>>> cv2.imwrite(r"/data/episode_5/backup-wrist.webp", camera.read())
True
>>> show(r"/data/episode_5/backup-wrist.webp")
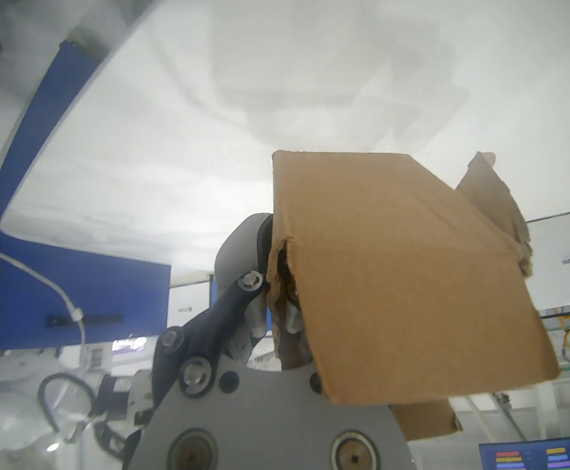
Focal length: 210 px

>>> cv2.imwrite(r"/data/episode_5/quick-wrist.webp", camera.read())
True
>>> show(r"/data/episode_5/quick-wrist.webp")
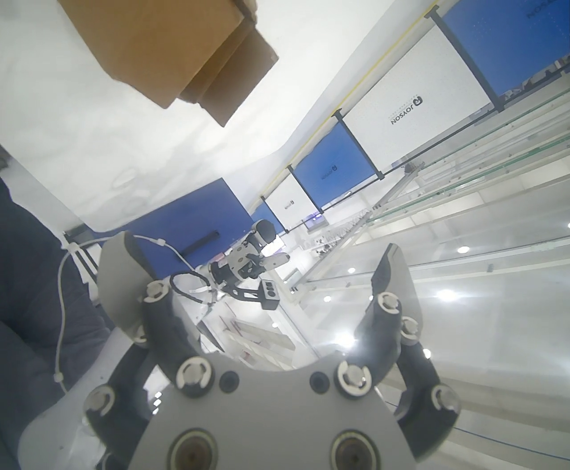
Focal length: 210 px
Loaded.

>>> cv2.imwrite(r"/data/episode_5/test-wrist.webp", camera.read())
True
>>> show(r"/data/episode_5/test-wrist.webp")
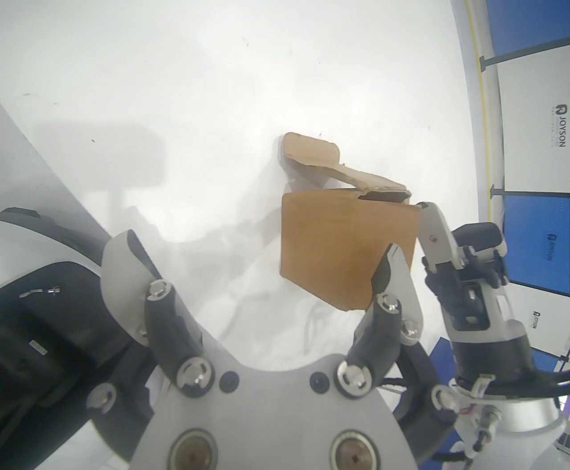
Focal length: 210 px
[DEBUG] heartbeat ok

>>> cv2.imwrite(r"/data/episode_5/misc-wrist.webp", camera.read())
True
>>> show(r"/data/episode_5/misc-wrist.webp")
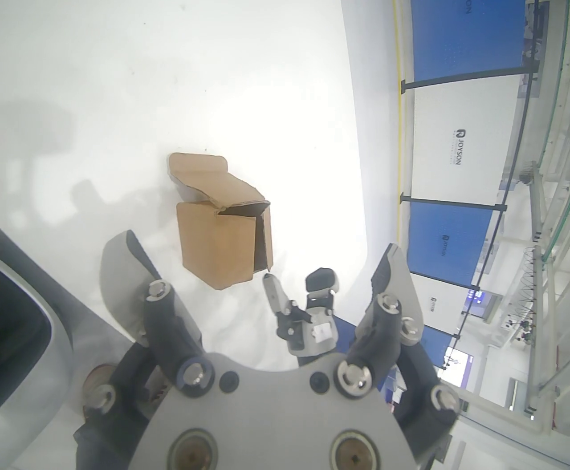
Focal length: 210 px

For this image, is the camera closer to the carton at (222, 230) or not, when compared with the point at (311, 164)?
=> Yes
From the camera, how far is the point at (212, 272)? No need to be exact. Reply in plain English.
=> The camera is 22 cm from the point at (212, 272).
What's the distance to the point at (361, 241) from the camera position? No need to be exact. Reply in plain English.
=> The depth is 69 cm.
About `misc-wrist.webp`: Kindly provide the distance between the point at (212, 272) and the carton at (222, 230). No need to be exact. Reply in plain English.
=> Approximately 5 cm.
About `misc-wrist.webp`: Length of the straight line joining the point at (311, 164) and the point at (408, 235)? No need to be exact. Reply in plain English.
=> I'd say 369 cm.
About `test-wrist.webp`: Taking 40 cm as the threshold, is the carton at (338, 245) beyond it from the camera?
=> No
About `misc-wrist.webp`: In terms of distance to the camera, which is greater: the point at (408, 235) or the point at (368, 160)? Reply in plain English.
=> The more distant is the point at (408, 235).
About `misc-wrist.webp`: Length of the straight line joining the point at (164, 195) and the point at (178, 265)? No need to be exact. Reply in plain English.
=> Around 9 cm, point to point.
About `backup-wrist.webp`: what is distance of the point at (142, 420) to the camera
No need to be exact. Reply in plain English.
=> Close to 26 cm.
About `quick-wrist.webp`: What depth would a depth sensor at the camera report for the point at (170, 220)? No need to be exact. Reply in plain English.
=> Roughly 60 cm from the viewpoint.
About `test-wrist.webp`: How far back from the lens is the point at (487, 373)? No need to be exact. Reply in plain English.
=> Estimated at 15 cm.
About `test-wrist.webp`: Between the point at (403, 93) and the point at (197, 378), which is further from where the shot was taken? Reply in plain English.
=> the point at (403, 93)
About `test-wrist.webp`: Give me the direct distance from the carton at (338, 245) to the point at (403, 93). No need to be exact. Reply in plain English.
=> Estimated: 26 cm.
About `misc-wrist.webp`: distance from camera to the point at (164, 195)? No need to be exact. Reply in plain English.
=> 24 cm from the camera.
